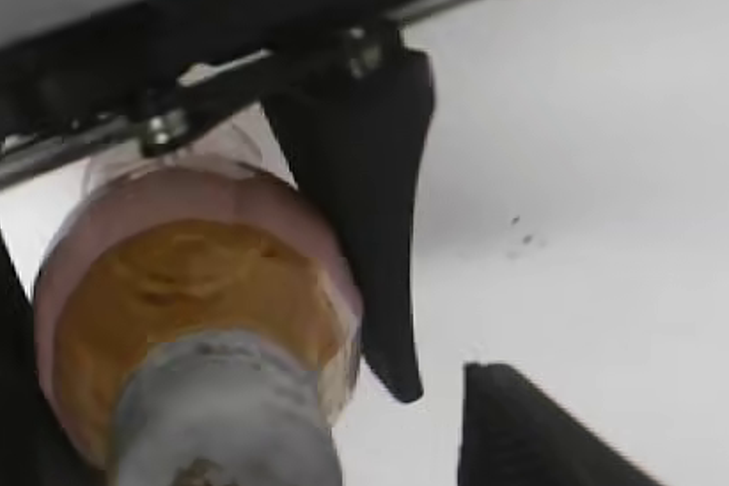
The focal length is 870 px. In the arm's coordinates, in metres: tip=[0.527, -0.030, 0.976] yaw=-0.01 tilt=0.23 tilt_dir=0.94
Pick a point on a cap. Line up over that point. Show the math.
Cap: at (226, 472)
Spot straight below the gripper: (256, 435)
Offset right in the picture ~ -0.007 m
Offset up in the picture ~ 0.011 m, after correcting for the viewing angle (in raw pixels, the point is below the landing spot)
Picture right, in the arm's axes = (cos(yaw), sin(yaw)) = (cos(-0.01), sin(-0.01)) = (1.000, -0.010)
Picture up, in the arm's axes = (-sin(yaw), cos(yaw)) = (0.010, 1.000)
Move = offset right * picture right + offset up * picture up = -0.007 * (1.000, -0.010) + 0.011 * (0.010, 1.000) = (-0.007, 0.011) m
New position = tip + move = (0.527, -0.030) + (-0.007, 0.011) = (0.520, -0.019) m
Length of the move = sqrt((-0.007)**2 + 0.011**2) = 0.013 m
Lined up before the move (within 0.02 m)? 0.013 < 0.02, so yes
